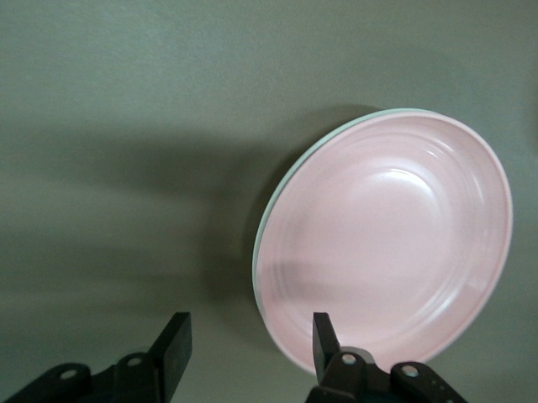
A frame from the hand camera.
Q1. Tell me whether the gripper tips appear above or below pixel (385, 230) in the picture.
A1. below

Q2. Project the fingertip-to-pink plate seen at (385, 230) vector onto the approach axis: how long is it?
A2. 79 mm

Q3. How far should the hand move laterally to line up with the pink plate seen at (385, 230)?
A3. right 94 mm

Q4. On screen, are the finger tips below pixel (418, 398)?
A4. no

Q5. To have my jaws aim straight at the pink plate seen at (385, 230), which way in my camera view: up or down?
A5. up

